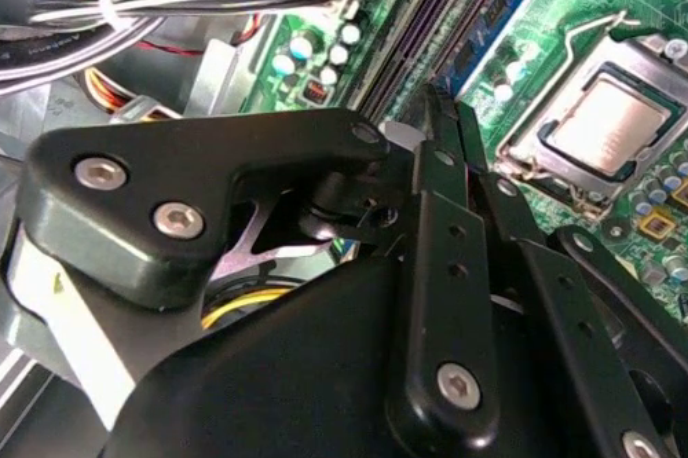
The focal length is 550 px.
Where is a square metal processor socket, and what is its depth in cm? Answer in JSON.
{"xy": [613, 121], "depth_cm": 19.1}
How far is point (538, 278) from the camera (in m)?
0.10
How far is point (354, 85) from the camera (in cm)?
19.0
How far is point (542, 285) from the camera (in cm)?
9.3
